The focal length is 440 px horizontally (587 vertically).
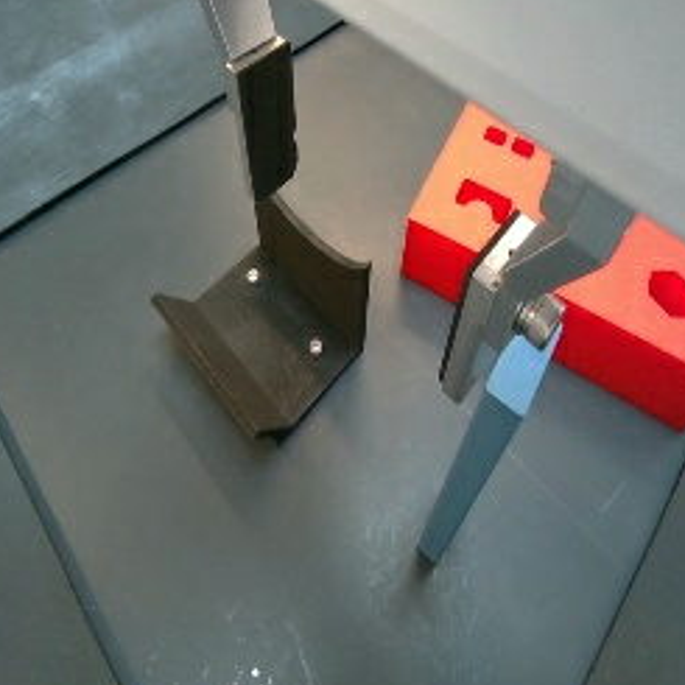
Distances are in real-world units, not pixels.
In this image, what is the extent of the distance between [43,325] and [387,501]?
0.293 m

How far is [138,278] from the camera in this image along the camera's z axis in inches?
14.61

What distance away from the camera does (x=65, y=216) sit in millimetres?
401

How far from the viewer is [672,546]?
26.8cm

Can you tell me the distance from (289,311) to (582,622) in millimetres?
253

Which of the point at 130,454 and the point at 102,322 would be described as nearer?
the point at 130,454

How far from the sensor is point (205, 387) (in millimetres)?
326

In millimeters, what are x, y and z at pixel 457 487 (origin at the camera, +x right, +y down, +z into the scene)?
(54, 52, 207)

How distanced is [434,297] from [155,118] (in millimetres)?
317

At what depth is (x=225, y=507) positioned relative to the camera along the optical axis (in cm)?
28.7

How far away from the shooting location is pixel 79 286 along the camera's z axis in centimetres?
36.5

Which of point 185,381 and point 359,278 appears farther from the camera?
point 185,381

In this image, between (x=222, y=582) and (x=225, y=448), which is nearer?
(x=222, y=582)

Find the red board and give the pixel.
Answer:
(588, 283)

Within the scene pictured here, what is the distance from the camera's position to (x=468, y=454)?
0.187 meters

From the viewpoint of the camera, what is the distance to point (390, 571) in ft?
0.894

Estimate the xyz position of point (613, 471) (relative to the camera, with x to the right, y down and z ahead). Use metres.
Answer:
(0.190, 0.068, 0.306)

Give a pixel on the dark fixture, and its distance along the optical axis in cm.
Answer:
[267, 339], 33.8 cm

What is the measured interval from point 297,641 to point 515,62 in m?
0.254
